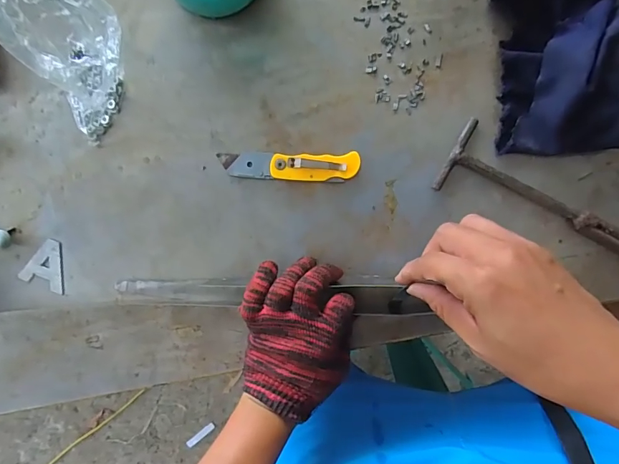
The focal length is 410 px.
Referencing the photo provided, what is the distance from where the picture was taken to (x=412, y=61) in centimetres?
41.2

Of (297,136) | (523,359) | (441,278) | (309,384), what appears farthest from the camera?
(297,136)

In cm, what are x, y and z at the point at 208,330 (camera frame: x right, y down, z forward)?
(-10.9, 10.6, 44.2)

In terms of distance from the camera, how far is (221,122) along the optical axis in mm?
430

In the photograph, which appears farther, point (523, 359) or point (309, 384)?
point (309, 384)

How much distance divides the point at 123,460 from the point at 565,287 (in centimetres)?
142.0

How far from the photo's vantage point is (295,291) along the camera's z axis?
0.372m

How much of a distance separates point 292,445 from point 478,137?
15.09 inches

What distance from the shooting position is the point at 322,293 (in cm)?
37.7

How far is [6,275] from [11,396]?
13.4cm

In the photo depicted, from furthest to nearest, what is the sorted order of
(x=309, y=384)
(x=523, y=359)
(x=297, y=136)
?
(x=297, y=136), (x=309, y=384), (x=523, y=359)

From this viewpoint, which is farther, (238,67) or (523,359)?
(238,67)

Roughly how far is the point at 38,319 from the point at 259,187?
0.934 ft

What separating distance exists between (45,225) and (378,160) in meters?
0.364

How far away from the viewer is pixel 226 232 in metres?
0.435

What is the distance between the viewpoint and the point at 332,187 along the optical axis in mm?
420

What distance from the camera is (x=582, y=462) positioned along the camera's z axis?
1.294 ft

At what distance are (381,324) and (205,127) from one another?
27.6 centimetres

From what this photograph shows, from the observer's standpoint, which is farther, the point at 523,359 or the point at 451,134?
the point at 451,134

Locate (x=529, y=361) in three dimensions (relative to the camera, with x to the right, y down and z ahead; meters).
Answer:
(0.124, 0.073, 0.227)

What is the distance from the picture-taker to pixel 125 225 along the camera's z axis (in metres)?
0.443

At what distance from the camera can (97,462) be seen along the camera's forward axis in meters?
1.260

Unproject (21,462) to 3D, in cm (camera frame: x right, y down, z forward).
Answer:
(-89.2, 71.5, 128.2)
